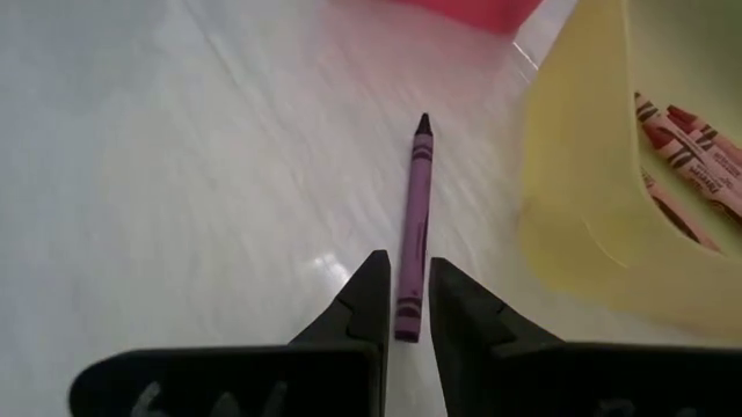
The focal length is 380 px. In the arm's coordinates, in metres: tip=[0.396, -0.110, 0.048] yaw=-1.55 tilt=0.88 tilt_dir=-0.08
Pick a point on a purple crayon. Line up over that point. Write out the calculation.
Purple crayon: pixel (413, 220)
Where the gripper would land: (398, 293)
Error right in the image ≈ 0.006 m
Error up in the image ≈ 0.027 m
Image right, in the arm's axes = (cos(yaw), sin(yaw)) = (cos(-1.55), sin(-1.55)) = (0.021, -1.000)
Image up, in the arm's axes = (-sin(yaw), cos(yaw)) = (1.000, 0.021)
Move = error right × image right + error up × image up = 0.006 × (0.021, -1.000) + 0.027 × (1.000, 0.021) = (0.027, -0.005) m
Target = tip + move = (0.396, -0.110) + (0.027, -0.005) = (0.423, -0.115) m
Length of the move = √(0.027² + (-0.005)²) = 0.027 m
Already lined up (within 0.02 m)? 0.027 ≥ 0.02, so no
